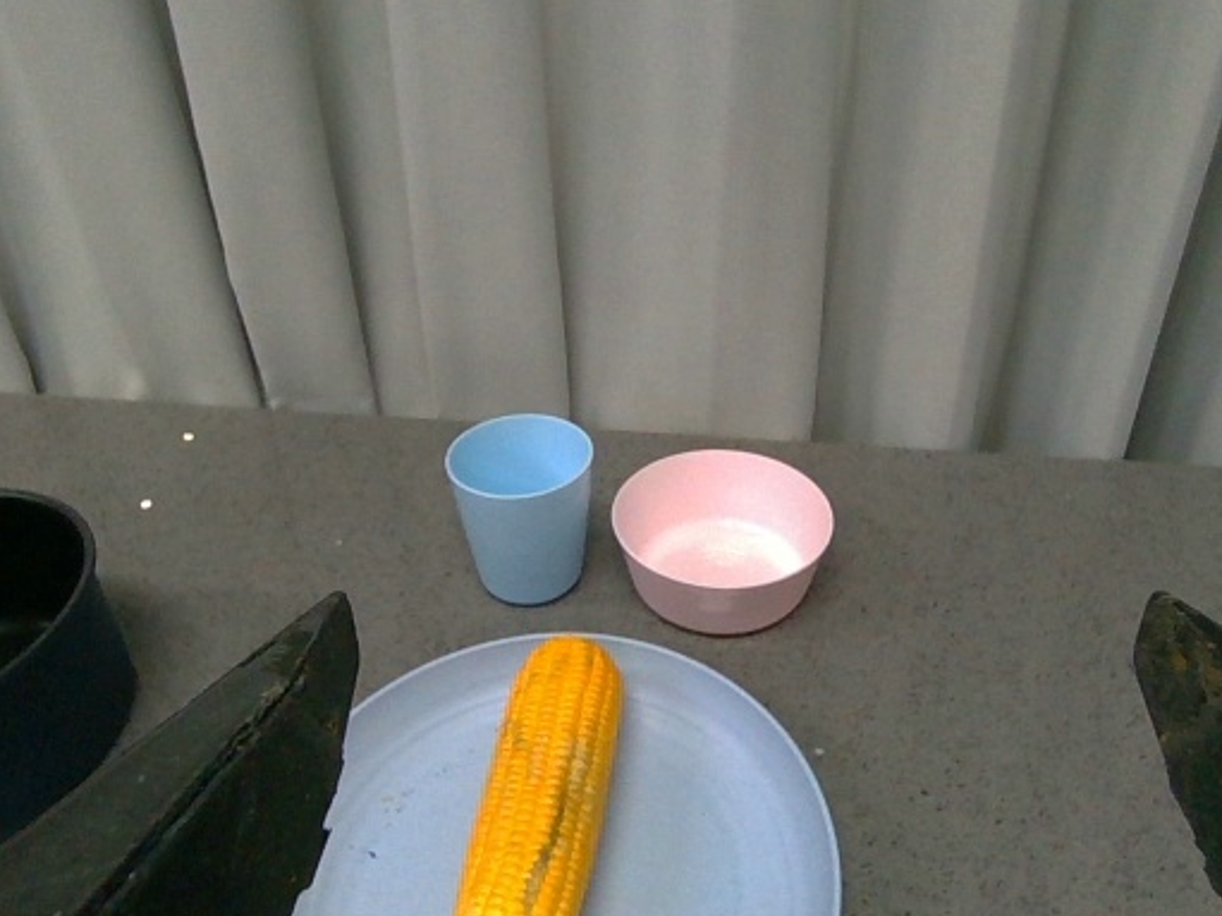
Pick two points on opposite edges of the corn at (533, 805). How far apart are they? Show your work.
Actual size: about 4.8 cm
Opposite edges: (484, 793), (604, 824)
Apparent size = sqrt((604 - 484)^2 + (824 - 793)^2) = 124 px
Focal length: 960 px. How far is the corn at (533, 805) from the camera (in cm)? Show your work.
Distance = focal length * actual size / apparent size = 960 * 4.8 / 124 = 37.2 cm
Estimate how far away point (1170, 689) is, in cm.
9.4
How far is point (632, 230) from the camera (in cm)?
60.0
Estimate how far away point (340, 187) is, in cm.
61.8
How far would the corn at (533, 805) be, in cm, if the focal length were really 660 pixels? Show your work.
Distance = focal length * actual size / apparent size = 660 * 4.8 / 124 = 25.5 cm
